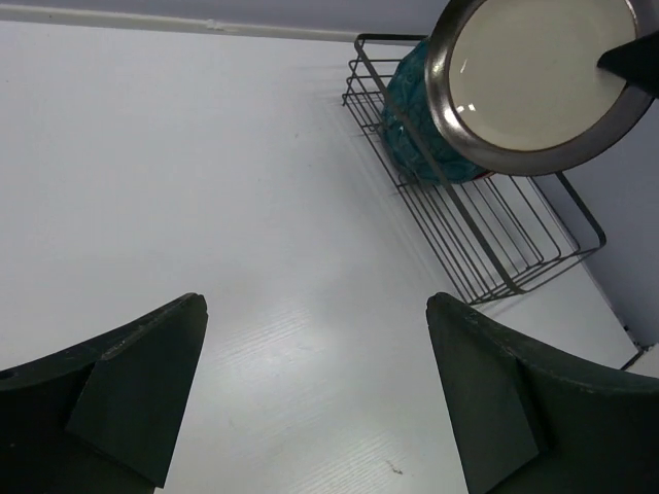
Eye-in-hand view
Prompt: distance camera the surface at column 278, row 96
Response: 57.9 cm

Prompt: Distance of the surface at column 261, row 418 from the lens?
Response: 38.2 cm

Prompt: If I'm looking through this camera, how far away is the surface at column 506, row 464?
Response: 8.4 cm

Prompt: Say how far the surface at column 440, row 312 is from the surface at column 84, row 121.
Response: 46.1 cm

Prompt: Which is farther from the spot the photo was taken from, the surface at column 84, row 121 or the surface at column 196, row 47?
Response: The surface at column 196, row 47

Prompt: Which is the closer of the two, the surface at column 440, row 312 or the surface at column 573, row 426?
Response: The surface at column 573, row 426

